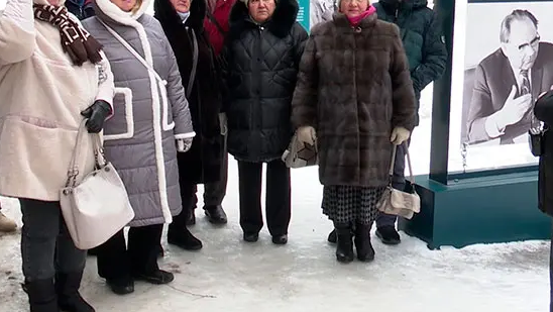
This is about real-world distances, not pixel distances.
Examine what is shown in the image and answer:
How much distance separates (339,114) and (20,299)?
2009 millimetres

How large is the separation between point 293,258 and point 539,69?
6.66ft

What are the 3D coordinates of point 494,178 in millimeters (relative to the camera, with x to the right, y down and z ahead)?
(1425, 144, 4633)

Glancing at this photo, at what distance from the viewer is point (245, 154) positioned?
4.30 m

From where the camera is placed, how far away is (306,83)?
410 centimetres

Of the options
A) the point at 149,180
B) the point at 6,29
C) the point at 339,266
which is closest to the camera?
the point at 6,29

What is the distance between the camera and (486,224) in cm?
450

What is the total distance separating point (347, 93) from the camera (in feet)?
13.1

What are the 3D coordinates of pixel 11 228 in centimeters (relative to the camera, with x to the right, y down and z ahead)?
(-178, 49, 467)

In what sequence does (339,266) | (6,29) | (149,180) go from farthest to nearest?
1. (339,266)
2. (149,180)
3. (6,29)

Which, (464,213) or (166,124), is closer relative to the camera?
(166,124)

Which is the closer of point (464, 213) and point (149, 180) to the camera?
point (149, 180)

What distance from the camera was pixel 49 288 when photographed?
326 centimetres

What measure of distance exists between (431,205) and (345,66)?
110 cm

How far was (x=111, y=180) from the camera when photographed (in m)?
3.21

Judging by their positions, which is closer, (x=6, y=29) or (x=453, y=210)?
(x=6, y=29)

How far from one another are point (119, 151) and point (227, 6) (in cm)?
152

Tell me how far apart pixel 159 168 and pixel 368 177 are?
1.24m

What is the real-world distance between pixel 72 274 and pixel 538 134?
2229 millimetres

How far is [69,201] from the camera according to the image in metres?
3.04

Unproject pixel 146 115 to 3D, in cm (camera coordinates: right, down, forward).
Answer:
(-63, -20, 339)

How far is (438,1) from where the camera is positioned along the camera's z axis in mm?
4317

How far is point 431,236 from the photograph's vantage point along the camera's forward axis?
14.5 ft
